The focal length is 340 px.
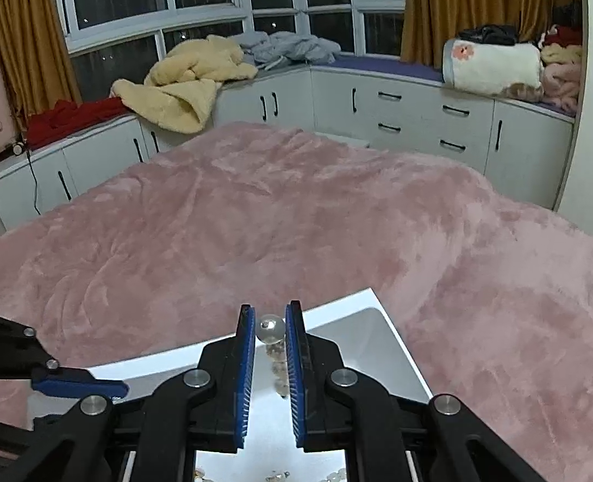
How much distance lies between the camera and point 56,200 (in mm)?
1066

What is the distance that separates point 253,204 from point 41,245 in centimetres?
48.7

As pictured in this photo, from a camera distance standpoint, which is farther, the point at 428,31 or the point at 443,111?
the point at 428,31

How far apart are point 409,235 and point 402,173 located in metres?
0.16

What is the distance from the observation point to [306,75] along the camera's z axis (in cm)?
175.7

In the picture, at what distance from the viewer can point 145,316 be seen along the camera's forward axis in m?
0.41

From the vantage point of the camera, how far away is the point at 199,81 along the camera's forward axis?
1329 mm

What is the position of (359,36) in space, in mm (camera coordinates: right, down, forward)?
(472, -1432, 2019)

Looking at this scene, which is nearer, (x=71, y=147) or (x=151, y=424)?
(x=151, y=424)

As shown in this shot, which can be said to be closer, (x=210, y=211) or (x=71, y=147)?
(x=210, y=211)

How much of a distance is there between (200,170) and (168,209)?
0.518 feet

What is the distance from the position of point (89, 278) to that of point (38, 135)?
3.331ft

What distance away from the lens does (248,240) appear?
1.704 ft

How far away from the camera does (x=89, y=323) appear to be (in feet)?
1.32

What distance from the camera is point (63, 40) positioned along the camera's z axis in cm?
113.9

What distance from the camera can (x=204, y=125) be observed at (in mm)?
1331

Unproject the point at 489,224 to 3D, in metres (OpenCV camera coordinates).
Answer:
(0.328, -0.024, 0.497)

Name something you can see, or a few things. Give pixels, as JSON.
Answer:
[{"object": "clear bead strand", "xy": [272, 331]}]
